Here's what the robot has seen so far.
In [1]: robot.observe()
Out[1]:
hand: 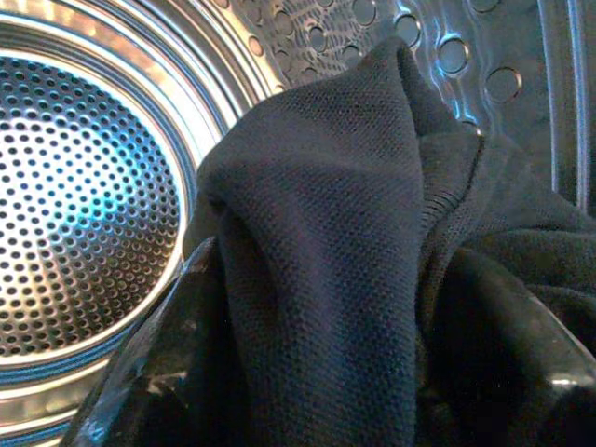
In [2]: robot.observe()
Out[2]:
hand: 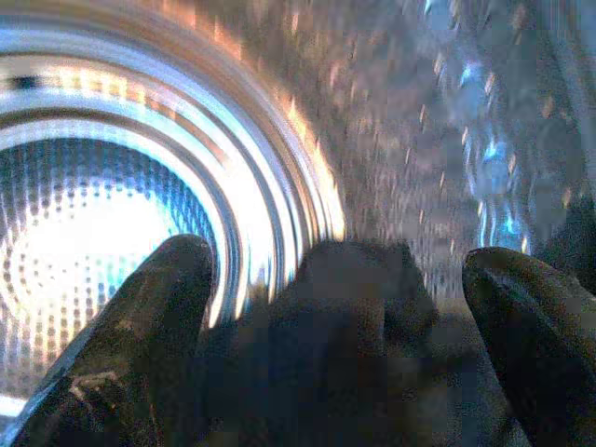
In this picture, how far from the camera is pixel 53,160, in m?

0.413

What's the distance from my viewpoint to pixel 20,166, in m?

0.405

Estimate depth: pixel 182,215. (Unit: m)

0.452

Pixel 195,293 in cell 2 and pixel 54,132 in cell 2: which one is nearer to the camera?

pixel 195,293 in cell 2

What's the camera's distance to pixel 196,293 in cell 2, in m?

0.085

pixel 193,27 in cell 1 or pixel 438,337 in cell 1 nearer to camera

pixel 438,337 in cell 1

